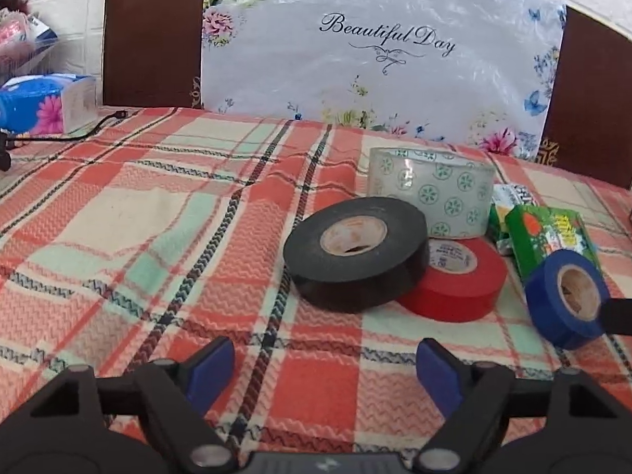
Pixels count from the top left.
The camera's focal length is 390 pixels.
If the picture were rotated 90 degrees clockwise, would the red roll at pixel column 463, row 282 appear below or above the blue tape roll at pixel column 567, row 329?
above
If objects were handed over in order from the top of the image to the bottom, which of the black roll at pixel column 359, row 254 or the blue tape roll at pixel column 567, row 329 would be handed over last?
the blue tape roll
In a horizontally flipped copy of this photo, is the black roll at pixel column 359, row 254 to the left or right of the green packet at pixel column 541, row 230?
right
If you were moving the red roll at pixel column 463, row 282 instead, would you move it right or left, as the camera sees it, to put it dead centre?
left
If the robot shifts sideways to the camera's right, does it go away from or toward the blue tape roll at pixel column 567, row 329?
toward
